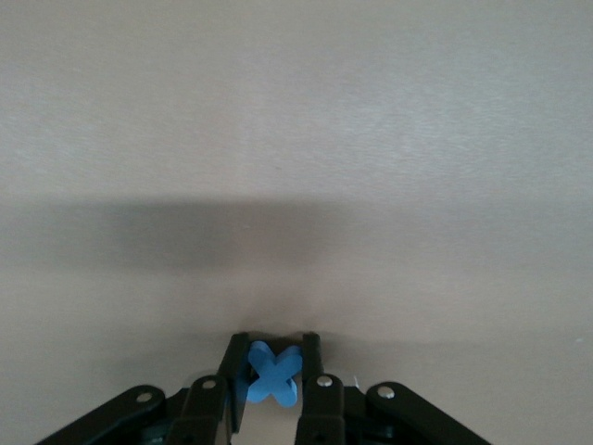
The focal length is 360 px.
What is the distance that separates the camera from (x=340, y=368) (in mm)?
157

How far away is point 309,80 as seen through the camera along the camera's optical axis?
0.145 m

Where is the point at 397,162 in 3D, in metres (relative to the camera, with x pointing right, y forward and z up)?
(0.041, 0.148, 0.025)

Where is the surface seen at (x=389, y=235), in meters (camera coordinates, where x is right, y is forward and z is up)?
(0.038, 0.151, -0.005)

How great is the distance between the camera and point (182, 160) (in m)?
0.149

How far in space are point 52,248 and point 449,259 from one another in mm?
170

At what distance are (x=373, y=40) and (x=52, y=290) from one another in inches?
6.79

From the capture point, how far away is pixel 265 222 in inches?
5.95

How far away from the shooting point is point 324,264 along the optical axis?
15.2cm

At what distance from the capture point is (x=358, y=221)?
5.92 inches

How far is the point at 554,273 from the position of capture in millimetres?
152

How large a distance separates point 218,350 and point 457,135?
0.448 ft

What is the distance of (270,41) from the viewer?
0.471ft

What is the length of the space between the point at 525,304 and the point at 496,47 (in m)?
0.108

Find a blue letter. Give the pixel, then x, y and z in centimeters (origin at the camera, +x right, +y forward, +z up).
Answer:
(271, 374), at (-1.1, 14.5, -6.1)
